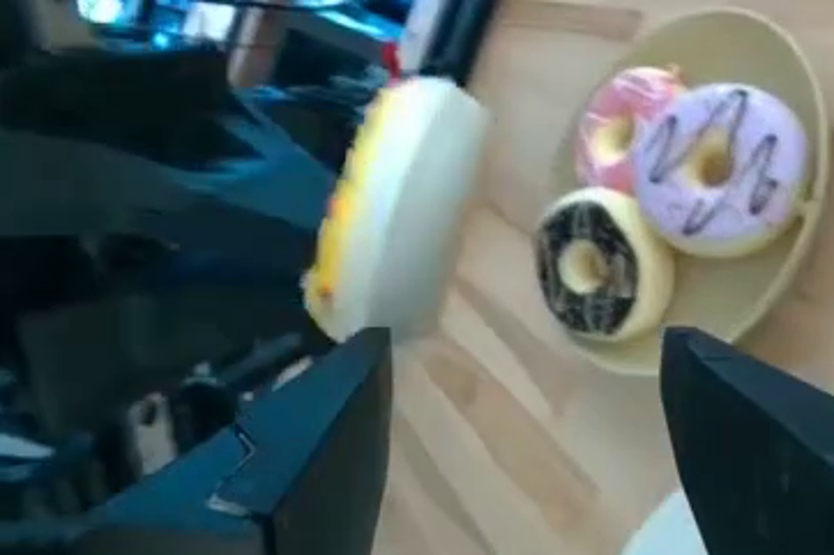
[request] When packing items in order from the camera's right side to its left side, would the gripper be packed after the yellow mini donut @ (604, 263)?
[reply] yes
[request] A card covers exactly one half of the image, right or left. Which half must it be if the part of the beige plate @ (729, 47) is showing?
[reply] left
